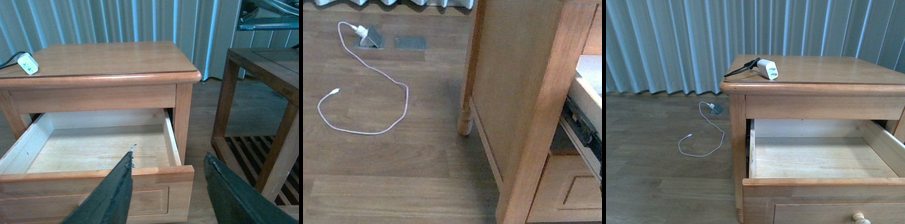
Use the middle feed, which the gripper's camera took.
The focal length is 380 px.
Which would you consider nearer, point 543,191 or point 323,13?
point 543,191

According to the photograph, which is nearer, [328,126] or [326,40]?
[328,126]

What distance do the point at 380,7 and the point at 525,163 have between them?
4.794 feet

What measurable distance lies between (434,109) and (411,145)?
7.07 inches

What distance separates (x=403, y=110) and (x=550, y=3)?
705 mm

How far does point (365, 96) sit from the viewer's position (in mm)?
1145

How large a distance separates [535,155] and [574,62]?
0.498 feet

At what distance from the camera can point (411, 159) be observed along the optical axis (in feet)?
3.042

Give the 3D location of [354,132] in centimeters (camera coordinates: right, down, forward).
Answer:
(-26.2, 5.5, 99.5)

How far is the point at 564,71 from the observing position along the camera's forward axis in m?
0.476

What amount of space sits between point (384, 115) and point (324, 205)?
14.05 inches

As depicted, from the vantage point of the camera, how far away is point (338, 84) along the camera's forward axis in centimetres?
119.1

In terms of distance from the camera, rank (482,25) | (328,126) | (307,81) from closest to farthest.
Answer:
(482,25) < (328,126) < (307,81)

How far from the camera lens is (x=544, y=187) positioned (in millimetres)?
603

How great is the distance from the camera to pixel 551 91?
1.617ft

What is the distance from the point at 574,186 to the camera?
608 millimetres

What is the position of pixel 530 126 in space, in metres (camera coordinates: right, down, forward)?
(0.103, 0.020, 0.528)

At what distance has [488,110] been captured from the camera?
0.775 metres

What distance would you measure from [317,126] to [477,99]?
0.444 m

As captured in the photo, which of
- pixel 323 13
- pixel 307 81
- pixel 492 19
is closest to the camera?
pixel 492 19

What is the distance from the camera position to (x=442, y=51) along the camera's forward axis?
1453 mm

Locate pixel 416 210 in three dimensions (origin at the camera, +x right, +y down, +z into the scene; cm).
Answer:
(-7.6, 20.6, 79.5)

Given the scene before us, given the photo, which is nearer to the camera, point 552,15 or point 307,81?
point 552,15
